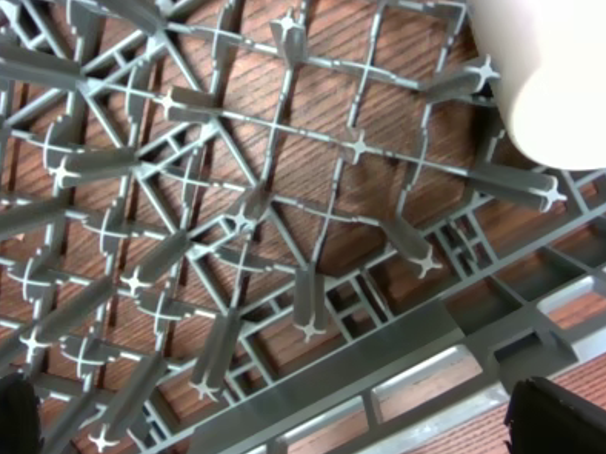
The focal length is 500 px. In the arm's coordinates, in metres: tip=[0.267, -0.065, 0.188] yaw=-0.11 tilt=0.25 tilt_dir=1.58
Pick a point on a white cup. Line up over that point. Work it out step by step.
White cup: at (580, 20)
Where the gripper would land: (286, 219)
Gap right in the picture ~ 0.096 m
Gap up in the picture ~ 0.086 m
Picture right, in the arm's axes = (cos(yaw), sin(yaw)) = (cos(-0.11), sin(-0.11)) = (0.994, -0.110)
Picture up, in the arm's axes = (-sin(yaw), cos(yaw)) = (0.110, 0.994)
Move = gap right * picture right + gap up * picture up = 0.096 * (0.994, -0.110) + 0.086 * (0.110, 0.994) = (0.105, 0.075) m
New position = tip + move = (0.267, -0.065) + (0.105, 0.075) = (0.372, 0.010) m
Length of the move = sqrt(0.105**2 + 0.075**2) = 0.129 m
Lined up already (within 0.02 m)? 0.129 >= 0.02, so no
